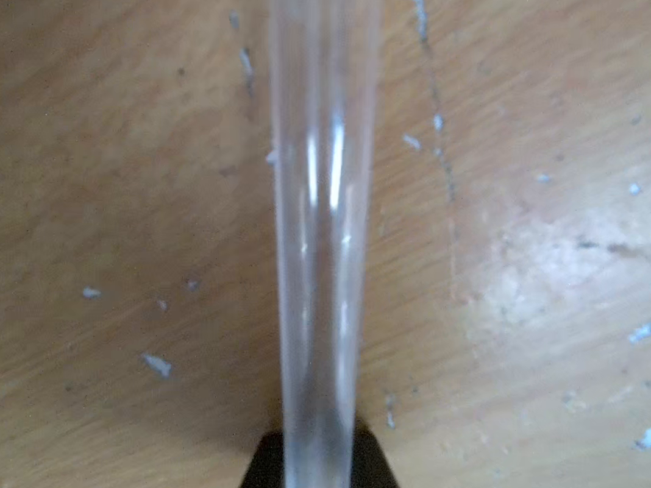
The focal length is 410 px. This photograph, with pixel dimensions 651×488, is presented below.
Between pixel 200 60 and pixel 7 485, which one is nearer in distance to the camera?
pixel 200 60

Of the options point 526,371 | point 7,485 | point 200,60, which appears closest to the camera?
point 200,60

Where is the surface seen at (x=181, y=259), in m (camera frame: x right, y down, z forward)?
(-0.028, 0.003, 0.079)

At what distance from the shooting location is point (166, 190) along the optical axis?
0.073m

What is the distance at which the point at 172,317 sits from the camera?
0.084m

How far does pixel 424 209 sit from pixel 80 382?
84mm

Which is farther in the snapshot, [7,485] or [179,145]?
[7,485]

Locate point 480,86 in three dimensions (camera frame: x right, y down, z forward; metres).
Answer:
(0.024, -0.023, 0.064)

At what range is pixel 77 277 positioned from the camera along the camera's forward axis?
82mm

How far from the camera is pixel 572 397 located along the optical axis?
0.087m

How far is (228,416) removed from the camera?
3.67 inches

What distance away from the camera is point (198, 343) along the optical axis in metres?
0.086

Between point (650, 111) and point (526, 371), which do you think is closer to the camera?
point (650, 111)

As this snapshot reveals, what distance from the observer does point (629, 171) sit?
0.068 metres

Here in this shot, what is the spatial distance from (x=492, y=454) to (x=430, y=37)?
0.082 meters

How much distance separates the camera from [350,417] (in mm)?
90

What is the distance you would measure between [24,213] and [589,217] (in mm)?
104

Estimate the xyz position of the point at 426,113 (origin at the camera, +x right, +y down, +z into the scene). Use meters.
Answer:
(0.016, -0.020, 0.066)

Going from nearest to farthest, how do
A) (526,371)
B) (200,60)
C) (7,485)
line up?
(200,60), (526,371), (7,485)

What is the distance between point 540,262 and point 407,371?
0.032 metres

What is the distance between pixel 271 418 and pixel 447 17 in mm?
81

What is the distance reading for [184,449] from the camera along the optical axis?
9.9 cm
